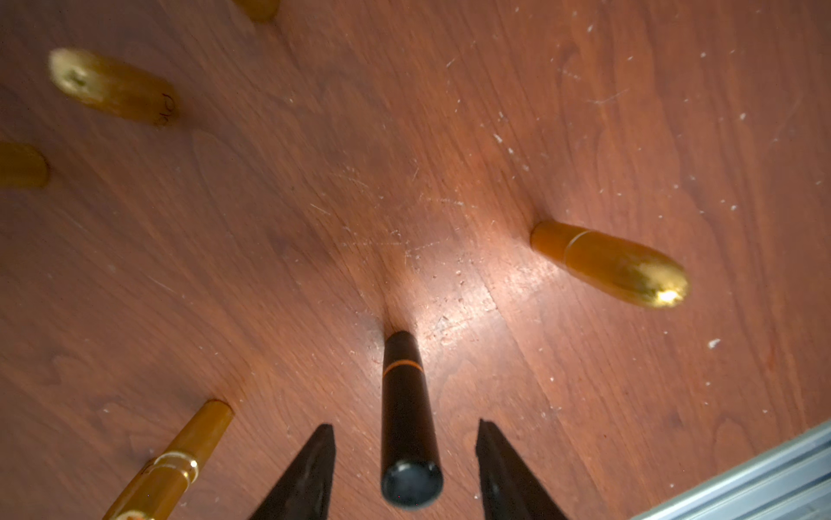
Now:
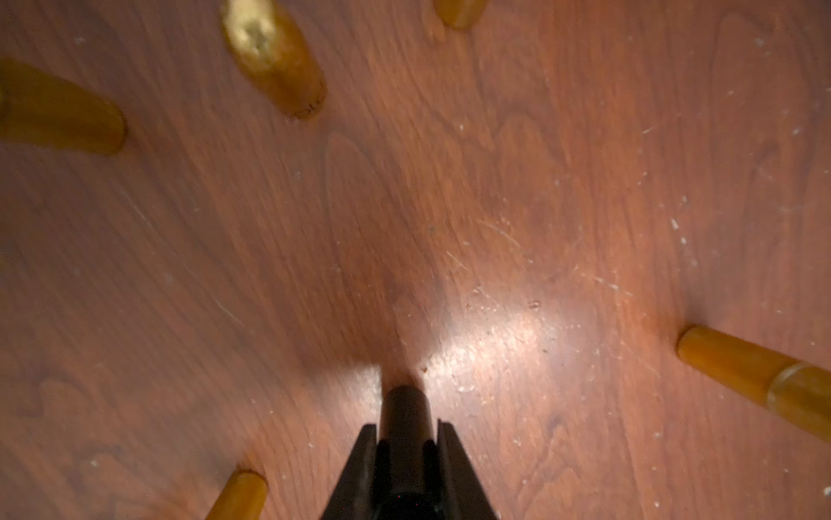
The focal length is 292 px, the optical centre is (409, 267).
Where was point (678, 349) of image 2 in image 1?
[532, 244]
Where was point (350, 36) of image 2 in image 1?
[182, 49]
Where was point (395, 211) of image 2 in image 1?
[260, 181]
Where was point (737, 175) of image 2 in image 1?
[544, 82]
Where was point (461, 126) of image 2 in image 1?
[291, 100]
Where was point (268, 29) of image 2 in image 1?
[82, 74]
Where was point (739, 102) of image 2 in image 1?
[527, 16]
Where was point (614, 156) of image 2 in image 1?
[427, 92]
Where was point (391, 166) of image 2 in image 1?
[246, 146]
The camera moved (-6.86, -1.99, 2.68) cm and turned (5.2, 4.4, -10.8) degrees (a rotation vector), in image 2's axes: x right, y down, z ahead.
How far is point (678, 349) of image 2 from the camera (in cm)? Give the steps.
Same point in image 1: (532, 244)
Lens distortion: small
Corrected for the turn = (532, 244) rotated by (-5.2, -4.4, 10.8) degrees = (506, 291)
Shift in x = 506 - 678 = -172 px
Pixels from centre = 506 - 409 = 97 px
Depth = (focal length * move right - pixels from centre * move ahead) / shift = (292 * (-6.86) - 97 * 2.68) / (-172) = (-2003.12 - 259.96) / (-172) = -2263.08 / (-172) = 13.2 cm
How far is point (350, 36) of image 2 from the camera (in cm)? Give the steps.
Same point in image 1: (182, 49)
Lens distortion: small, but non-square pixels can throw off triangulation
Depth: about 9.7 cm
